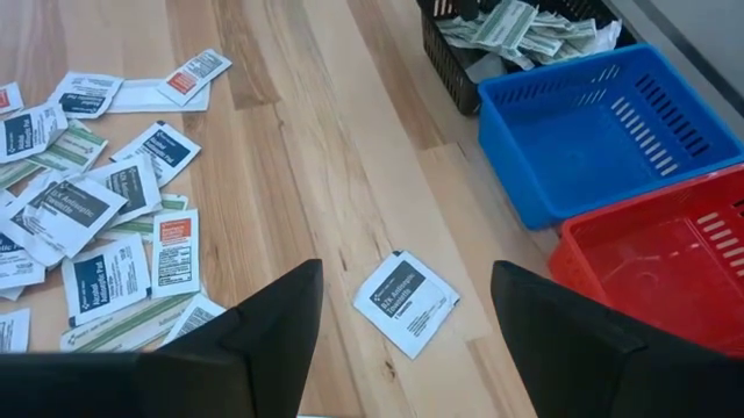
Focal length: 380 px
### Drag the blue bin seen at (600, 129) horizontally toward the nearest side edge of the frame. Which of its sides is at the front, left or right?
A. left
B. right
B.

### To grab the green-striped packet seen at (122, 331), should the gripper head right or left in the camera's view?
A. right
B. left
B.

### Looking at this photo's reflection in a mirror, which side of the picture is the green-striped packet seen at (122, 331) on, left or right?
A. left
B. right
B.

